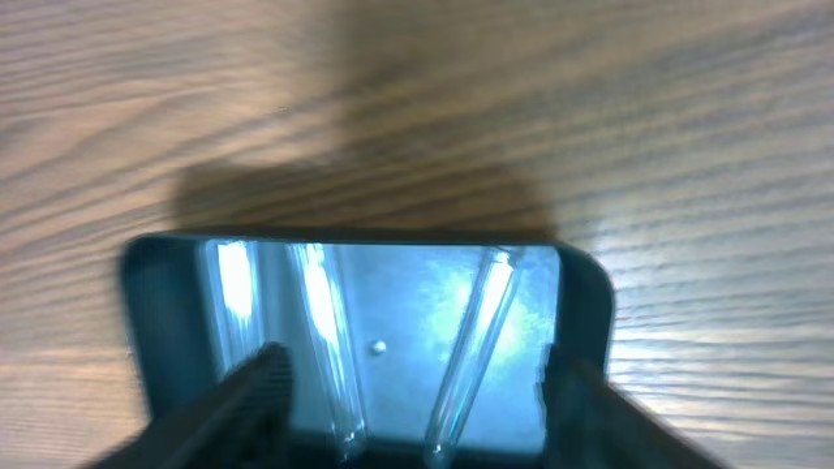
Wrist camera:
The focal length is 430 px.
Would a 0.09 meters advance of the TCP along its approach vector fall short of the black tray located at (x=155, y=300)?
[A] Yes
[B] No
[B] No

Does the black tray located at (x=155, y=300) lie left or right of the jaws?
[A] left
[B] right
[A] left

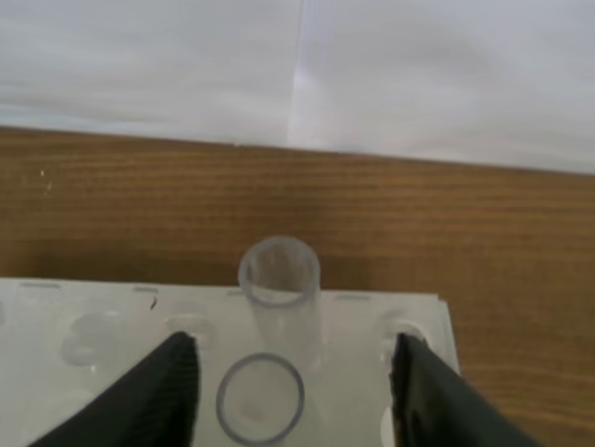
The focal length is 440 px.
Would a 0.04 meters advance of the TCP along its approach vector fall short of the rack located at (x=29, y=341)?
[A] Yes
[B] No
[B] No

Does the rack located at (x=29, y=341) lie left or right of the jaws?
[A] left
[B] right
[A] left

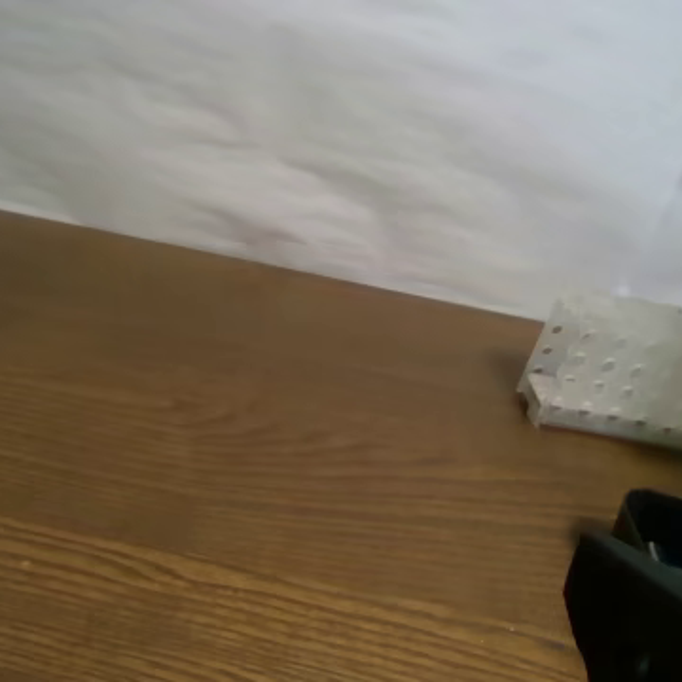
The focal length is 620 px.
Would a 0.7 meters advance of the TCP along its approach vector fall short of the rack located at (x=665, y=374)?
[A] Yes
[B] No
[B] No

Does the rack located at (x=665, y=374) lie left or right of the jaws?
[A] right
[B] left
[A] right

